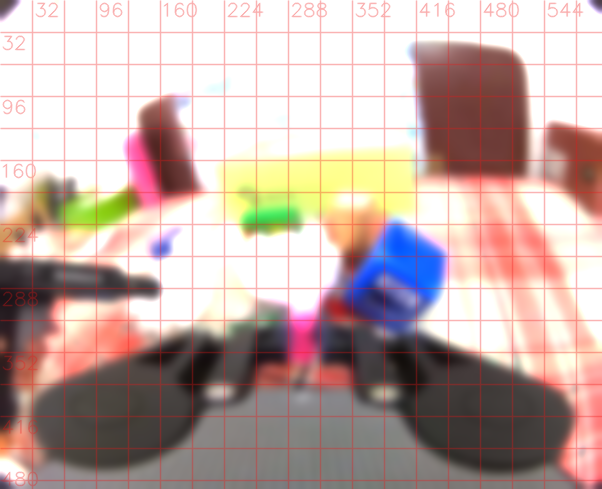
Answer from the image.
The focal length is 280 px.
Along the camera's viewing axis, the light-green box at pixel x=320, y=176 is 343 mm out.
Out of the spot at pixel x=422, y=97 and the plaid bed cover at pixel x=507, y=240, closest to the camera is the plaid bed cover at pixel x=507, y=240.
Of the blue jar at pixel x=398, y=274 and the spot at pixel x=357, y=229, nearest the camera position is the blue jar at pixel x=398, y=274.
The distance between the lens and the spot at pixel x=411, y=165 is 297 mm.
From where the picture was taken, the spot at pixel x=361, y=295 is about 189 mm away.
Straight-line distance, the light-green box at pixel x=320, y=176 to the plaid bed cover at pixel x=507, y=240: 240 mm.
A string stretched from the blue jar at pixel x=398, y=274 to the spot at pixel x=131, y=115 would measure 763 mm.
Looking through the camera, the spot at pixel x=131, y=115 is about 591 mm away.
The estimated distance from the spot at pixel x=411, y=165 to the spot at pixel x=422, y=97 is 184 mm.
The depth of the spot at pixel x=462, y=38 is 314 mm.
